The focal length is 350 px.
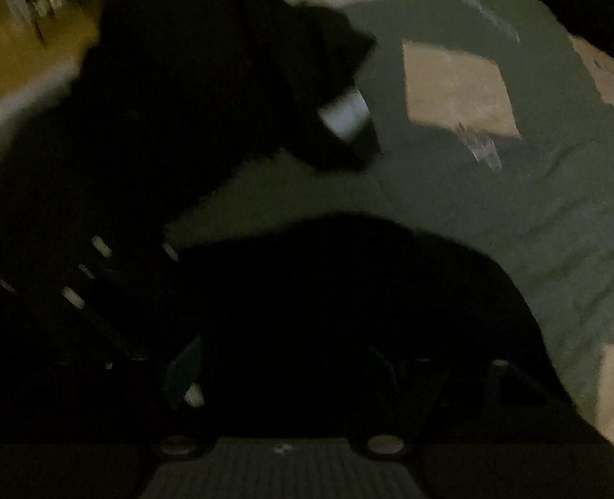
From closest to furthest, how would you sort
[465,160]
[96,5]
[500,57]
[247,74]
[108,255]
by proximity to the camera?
1. [108,255]
2. [247,74]
3. [465,160]
4. [500,57]
5. [96,5]

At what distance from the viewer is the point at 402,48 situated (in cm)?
49.4

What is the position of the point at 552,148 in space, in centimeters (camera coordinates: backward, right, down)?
(-42.8, 37.4, -15.3)

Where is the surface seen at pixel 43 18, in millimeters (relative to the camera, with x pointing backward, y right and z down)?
(-1293, -1491, -1365)

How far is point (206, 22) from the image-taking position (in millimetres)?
332

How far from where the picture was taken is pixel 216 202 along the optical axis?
38.0 cm

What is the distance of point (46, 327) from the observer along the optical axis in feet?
0.554

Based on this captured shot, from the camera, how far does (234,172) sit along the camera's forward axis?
15.42 inches

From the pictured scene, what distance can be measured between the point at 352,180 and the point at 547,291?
0.271 metres

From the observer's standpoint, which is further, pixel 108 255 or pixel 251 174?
pixel 251 174

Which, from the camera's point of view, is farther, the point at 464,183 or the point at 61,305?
the point at 464,183

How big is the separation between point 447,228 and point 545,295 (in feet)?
0.489

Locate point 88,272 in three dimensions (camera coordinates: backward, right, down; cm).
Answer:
(-19.4, -13.8, 1.4)

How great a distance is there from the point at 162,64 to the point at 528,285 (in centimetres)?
47.9

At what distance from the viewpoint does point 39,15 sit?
48.33 inches

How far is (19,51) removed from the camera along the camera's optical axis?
1.308m

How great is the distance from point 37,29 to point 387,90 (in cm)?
207.2

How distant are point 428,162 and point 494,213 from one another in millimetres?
101

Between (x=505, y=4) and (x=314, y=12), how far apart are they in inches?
21.76

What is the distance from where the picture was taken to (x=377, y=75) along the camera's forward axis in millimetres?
465

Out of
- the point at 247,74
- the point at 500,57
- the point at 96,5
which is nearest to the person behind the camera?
the point at 247,74

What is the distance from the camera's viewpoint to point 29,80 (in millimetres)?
1209

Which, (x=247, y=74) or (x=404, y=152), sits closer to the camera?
(x=247, y=74)
